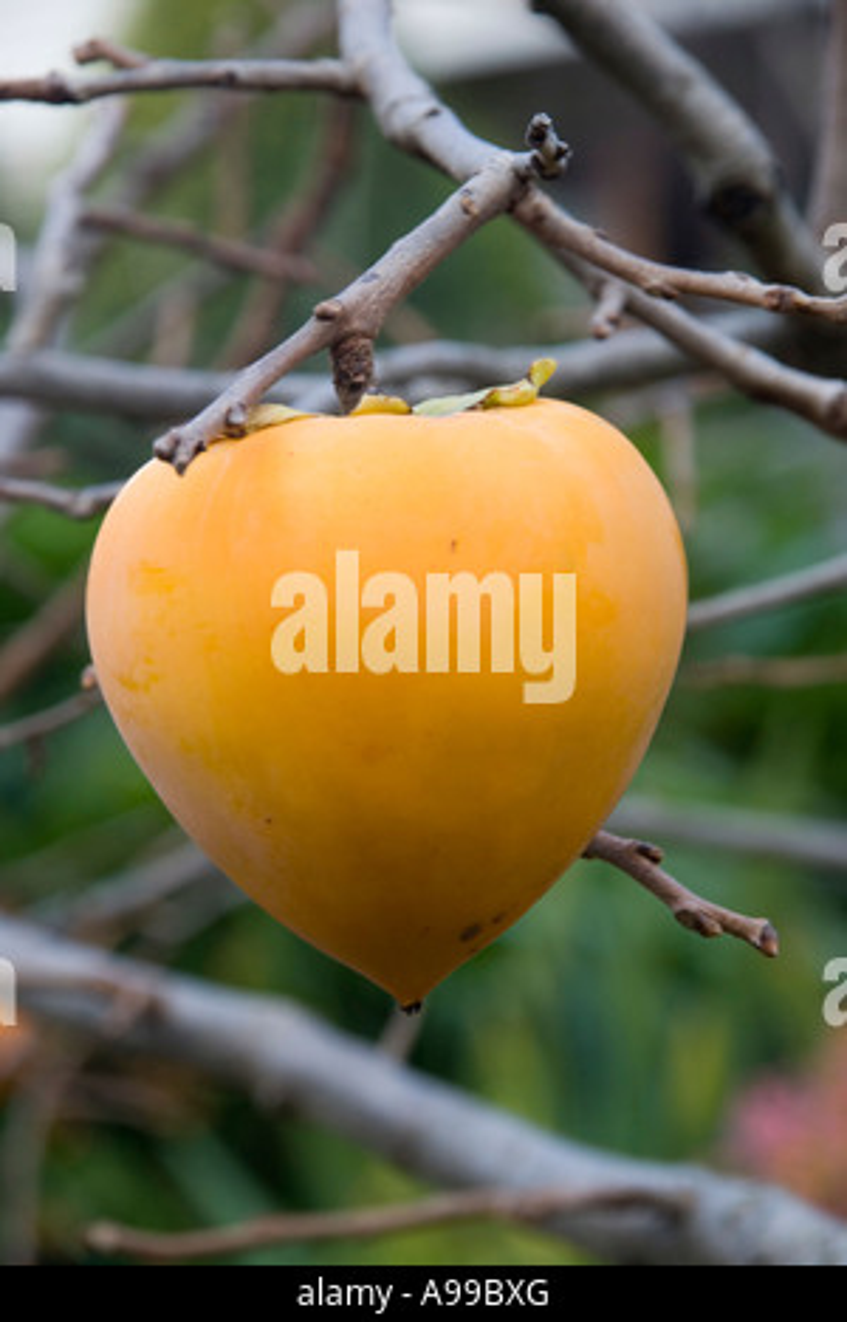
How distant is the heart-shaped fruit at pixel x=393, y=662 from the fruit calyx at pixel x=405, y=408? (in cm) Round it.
approximately 4 cm
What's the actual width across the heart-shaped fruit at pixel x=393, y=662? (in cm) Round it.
approximately 7 cm
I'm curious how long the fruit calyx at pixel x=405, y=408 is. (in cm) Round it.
approximately 4 cm
